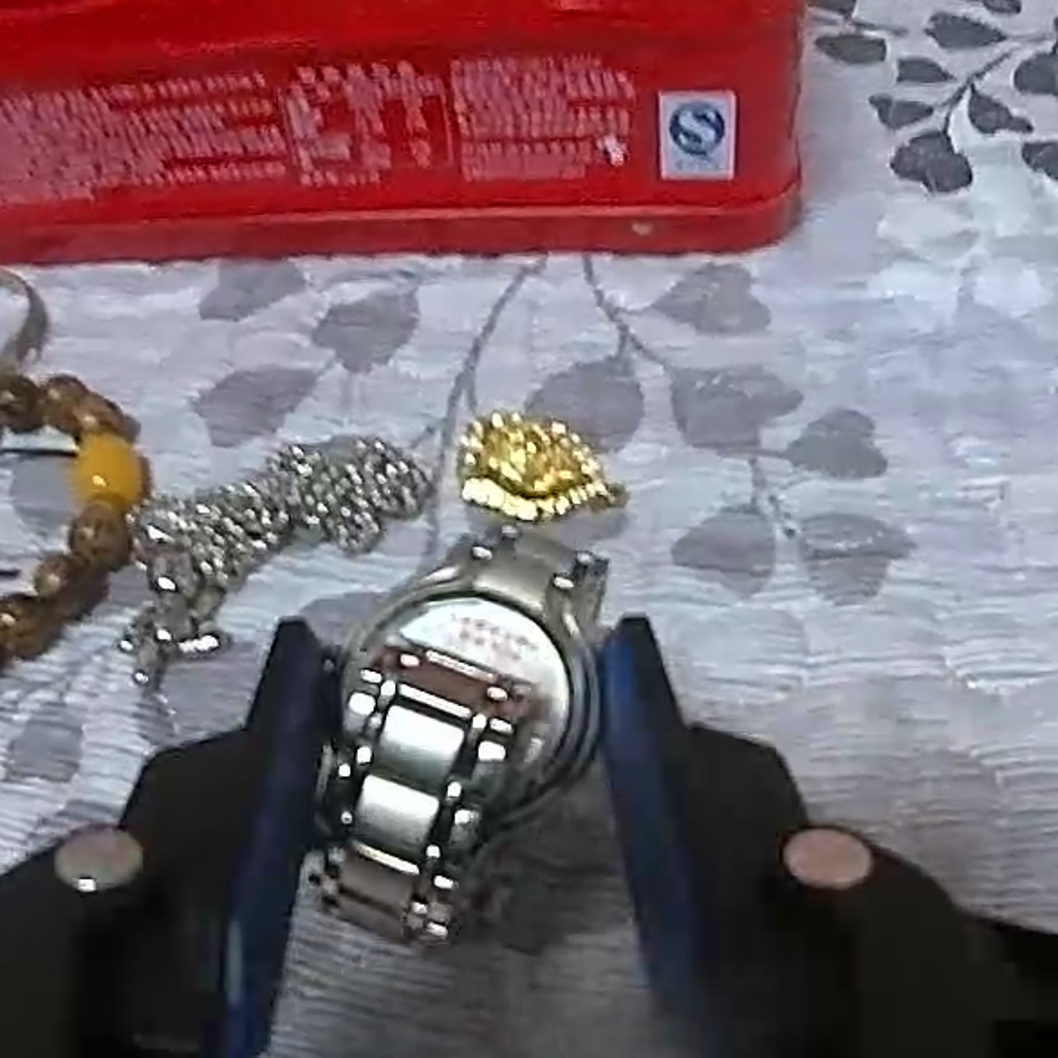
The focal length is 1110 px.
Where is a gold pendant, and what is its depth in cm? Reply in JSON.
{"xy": [531, 466], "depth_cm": 19.2}
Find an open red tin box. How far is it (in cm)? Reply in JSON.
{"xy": [313, 15], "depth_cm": 20.0}
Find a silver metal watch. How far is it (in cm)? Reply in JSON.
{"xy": [461, 737], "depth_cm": 11.0}
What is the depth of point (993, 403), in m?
0.19
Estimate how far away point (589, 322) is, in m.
0.22
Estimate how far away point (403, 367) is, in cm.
21.8
